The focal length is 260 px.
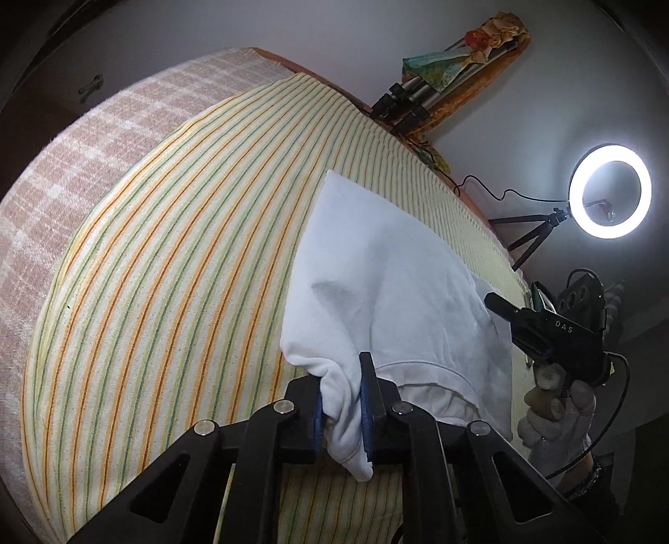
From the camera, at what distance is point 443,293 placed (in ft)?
0.696

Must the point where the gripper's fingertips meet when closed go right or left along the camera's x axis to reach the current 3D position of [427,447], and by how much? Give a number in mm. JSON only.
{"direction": "right", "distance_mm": 25}

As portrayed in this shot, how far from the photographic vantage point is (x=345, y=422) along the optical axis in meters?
0.088

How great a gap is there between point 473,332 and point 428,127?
0.353m

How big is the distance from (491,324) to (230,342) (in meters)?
0.245

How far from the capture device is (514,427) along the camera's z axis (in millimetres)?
256

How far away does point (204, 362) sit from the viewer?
10.3 centimetres

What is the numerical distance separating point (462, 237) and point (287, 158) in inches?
10.80

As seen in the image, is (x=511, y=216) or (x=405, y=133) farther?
(x=511, y=216)

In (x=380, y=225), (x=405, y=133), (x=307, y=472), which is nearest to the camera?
(x=307, y=472)

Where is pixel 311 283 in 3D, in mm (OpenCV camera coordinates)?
(-13, -2, 134)

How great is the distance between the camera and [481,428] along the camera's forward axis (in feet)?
0.199

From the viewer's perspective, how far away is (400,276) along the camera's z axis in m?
0.190

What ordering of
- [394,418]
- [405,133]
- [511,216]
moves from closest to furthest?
[394,418] < [405,133] < [511,216]

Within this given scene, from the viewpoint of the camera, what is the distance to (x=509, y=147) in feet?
1.227

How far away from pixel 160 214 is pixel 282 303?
0.088 metres

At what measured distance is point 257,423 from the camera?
6.7 cm

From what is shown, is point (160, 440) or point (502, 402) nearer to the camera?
point (160, 440)

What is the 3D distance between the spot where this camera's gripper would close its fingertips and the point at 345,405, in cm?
4.2

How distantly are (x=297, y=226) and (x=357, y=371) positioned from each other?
4.11 inches

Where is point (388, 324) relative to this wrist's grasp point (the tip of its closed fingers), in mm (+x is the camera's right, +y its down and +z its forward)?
(34, -10, 37)

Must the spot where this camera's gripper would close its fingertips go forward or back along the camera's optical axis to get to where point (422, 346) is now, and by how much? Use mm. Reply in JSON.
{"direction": "forward", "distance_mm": 44}

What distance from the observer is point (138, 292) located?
0.095 m

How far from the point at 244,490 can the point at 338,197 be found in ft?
0.610

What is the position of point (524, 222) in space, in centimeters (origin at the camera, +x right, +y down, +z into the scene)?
(47.3, -16.5, 50.1)

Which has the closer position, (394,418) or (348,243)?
(394,418)

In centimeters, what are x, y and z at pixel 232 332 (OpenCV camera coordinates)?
(-5.1, 2.2, 11.7)
